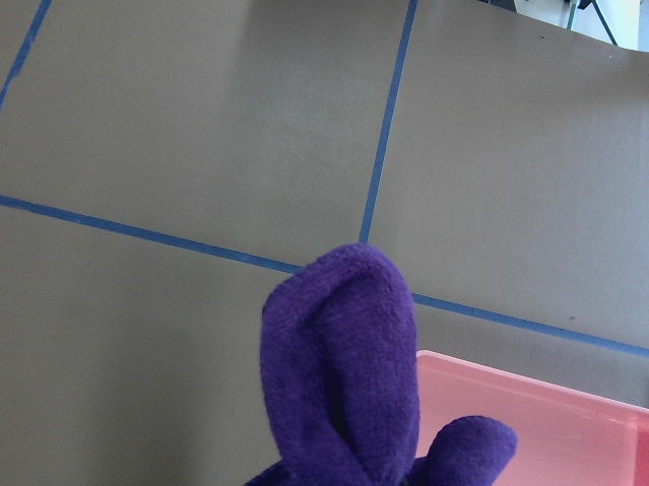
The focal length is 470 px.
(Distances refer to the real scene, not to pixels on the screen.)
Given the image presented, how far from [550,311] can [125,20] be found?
58.7 centimetres

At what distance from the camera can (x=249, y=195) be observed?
510 millimetres

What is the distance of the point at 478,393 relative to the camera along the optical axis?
50.4 centimetres

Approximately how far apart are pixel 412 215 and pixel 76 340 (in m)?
0.371

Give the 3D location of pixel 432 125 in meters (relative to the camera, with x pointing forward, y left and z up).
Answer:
(0.564, -0.130, 0.142)

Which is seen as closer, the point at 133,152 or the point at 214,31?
the point at 133,152

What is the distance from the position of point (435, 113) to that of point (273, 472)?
0.526 m

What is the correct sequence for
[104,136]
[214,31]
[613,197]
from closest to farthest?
[104,136], [214,31], [613,197]

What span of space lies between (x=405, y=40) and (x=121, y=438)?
1.783 feet

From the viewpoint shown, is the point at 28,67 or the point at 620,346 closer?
the point at 28,67

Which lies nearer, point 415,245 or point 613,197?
point 415,245

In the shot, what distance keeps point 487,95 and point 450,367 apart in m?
0.337

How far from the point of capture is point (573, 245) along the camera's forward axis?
0.563 m

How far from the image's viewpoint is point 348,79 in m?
0.558

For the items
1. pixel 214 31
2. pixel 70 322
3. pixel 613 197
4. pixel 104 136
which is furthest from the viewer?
pixel 613 197

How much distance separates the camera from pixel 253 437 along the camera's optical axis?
0.461 metres

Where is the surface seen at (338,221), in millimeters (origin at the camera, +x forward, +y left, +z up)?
(521, -16, 24)

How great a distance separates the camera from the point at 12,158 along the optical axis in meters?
0.477

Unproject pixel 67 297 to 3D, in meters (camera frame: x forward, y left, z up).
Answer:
(0.458, 0.250, -0.053)

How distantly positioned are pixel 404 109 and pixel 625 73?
0.324 meters

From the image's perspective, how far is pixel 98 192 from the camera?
1.587ft

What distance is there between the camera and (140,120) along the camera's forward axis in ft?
1.662

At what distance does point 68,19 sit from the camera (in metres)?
0.516
